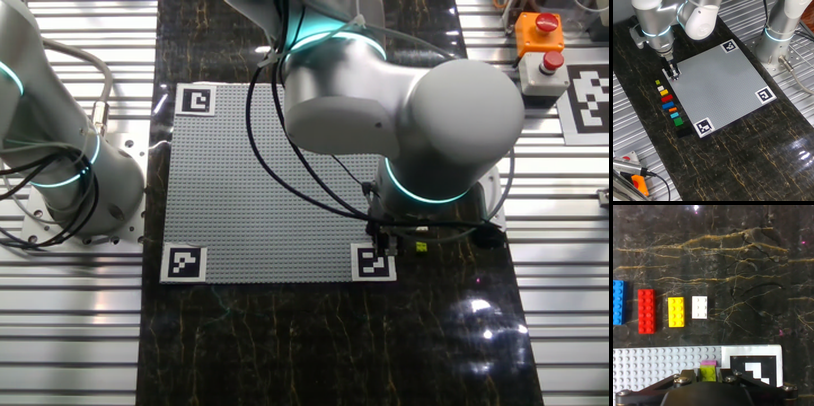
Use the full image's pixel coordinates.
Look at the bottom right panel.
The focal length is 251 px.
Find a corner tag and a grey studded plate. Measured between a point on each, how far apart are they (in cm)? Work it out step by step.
Corner tag: at (755, 364), depth ≈ 27.5 cm
Grey studded plate: at (614, 369), depth ≈ 28.3 cm
Difference in the image plane ≈ 15.5 cm
Depth difference = 28.3 - 27.5 = 0.8 cm
Straight-line distance = √(difference in the image plane² + depth difference²) = √(15.5² + 0.8²) = 15.5 cm
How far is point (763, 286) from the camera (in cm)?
27.4
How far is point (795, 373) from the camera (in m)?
0.275
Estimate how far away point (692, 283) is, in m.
0.277
